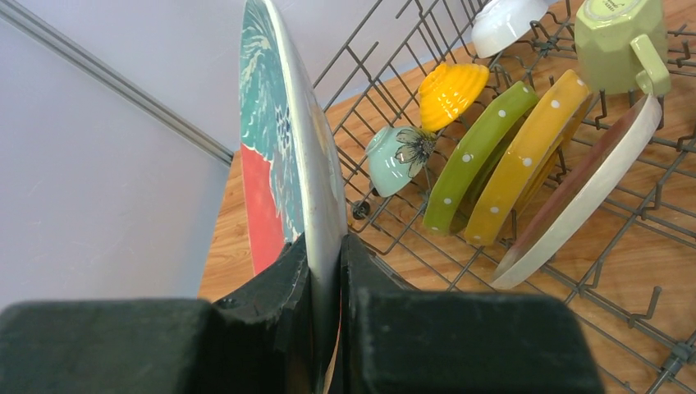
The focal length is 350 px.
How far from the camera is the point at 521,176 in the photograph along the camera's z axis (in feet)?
0.923

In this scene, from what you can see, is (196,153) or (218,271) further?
(196,153)

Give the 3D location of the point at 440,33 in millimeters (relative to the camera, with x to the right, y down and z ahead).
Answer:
(168, -284, 615)

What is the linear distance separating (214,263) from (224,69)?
0.439 metres

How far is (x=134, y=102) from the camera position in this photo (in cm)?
83.8

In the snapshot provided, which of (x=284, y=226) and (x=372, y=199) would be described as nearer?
(x=284, y=226)

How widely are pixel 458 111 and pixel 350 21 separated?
31.4 centimetres

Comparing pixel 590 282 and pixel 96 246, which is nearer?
pixel 590 282

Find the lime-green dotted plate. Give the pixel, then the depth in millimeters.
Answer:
[475,156], 315 millimeters

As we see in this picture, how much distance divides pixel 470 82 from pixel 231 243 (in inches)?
23.82

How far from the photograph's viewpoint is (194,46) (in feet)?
2.402

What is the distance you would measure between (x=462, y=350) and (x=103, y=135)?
92.0 centimetres

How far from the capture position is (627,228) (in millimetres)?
390

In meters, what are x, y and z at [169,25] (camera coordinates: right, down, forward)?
(-0.348, -0.339, 0.695)

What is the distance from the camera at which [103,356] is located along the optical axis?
3.1 cm

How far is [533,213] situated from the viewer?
0.442m

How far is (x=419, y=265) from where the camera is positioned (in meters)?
0.517

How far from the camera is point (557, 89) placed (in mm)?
281
